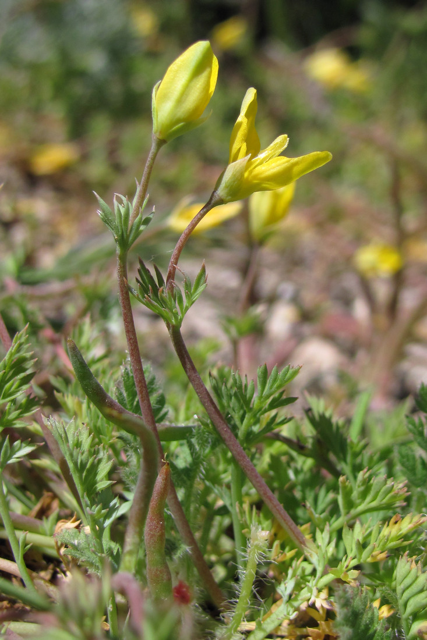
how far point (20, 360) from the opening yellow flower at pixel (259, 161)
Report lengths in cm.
Somewhere around 3.7 cm.

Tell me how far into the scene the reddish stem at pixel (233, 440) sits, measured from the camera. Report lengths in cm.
The depth is 8.0 cm.

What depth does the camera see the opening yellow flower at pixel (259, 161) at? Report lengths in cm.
That's 8.2 cm.

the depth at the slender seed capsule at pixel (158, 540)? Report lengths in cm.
Around 7.4 cm.

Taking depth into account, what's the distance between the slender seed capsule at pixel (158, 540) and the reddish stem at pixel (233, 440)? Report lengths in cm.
That's roughly 1.4 cm.

